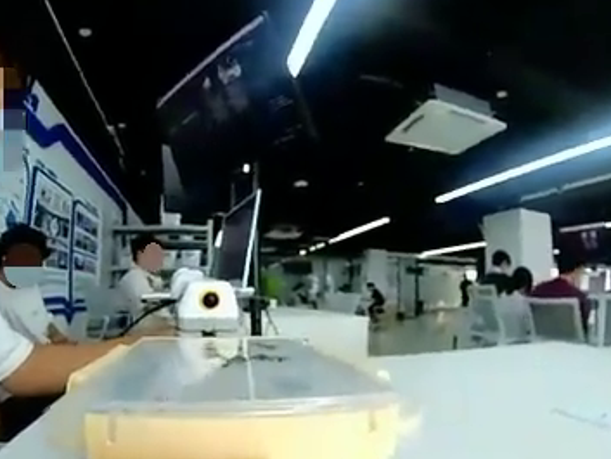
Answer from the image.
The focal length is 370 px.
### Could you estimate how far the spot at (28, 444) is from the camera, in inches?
That's 8.2 in.

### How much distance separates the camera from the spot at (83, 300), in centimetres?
It's about 351.0 cm away.

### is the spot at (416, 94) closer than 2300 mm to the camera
no

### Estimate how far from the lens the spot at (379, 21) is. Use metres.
It's 2.416 m away.

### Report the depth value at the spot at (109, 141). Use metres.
I'd estimate 3.948 m.

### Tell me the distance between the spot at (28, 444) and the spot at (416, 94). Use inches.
Best guess: 145.3 in.

